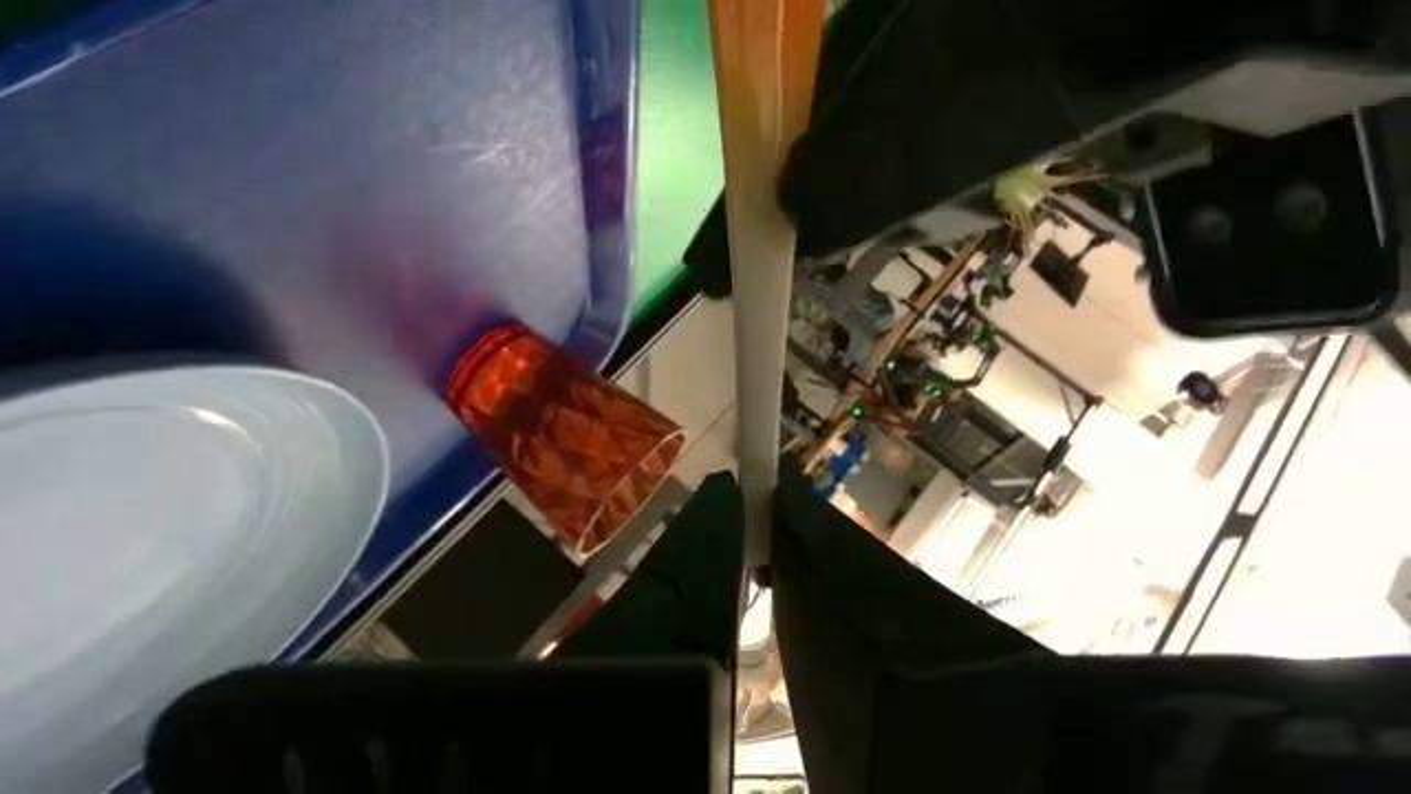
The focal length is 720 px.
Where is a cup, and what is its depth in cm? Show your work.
Pixel: (580, 442)
Endpoints: (477, 340), (641, 504)
Apparent span = √((641 - 477)² + (504 - 340)²) = 232 px
True span ≈ 12.9 cm
Distance from the camera = focal length × true span / apparent span = 720 × 12.9 / 232 = 40.0 cm
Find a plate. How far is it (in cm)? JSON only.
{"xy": [192, 484], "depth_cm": 28.2}
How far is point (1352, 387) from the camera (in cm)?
298.5
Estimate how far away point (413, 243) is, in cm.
30.1
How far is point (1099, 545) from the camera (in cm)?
369.0
